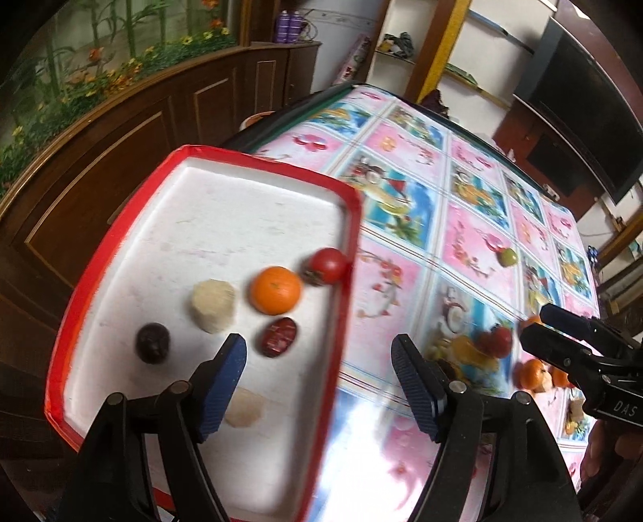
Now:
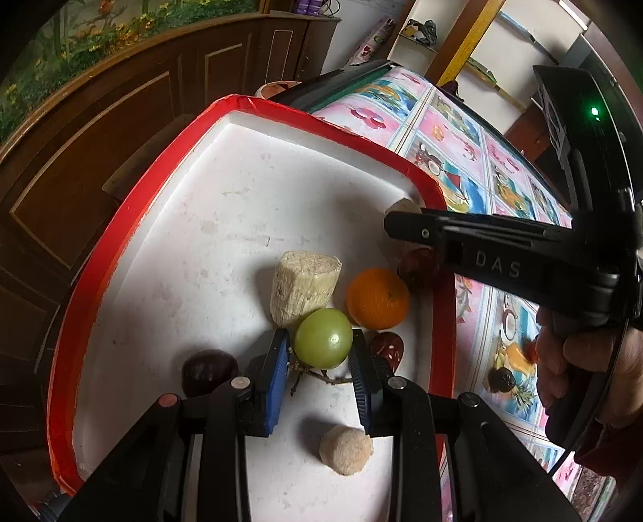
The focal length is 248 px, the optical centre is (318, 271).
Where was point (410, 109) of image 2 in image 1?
[360, 127]
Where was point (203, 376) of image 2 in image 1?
[144, 338]
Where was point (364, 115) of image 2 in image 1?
[306, 140]
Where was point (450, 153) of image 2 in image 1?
[399, 161]
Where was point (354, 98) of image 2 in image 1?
[302, 126]
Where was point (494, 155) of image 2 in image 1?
[459, 155]
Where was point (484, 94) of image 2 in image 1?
[467, 98]
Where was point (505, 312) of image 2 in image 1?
[448, 306]
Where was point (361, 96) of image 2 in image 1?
[309, 122]
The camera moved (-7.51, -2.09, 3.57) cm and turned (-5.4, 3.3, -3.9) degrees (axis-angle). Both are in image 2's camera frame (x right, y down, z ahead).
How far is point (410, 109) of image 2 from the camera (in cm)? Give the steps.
Same point in image 1: (360, 127)
Lens distortion: too large to triangulate
Depth ≈ 30.7 cm
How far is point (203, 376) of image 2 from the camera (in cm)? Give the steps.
Same point in image 1: (144, 338)
Lens distortion: too large to triangulate
Depth ≈ 9.0 cm
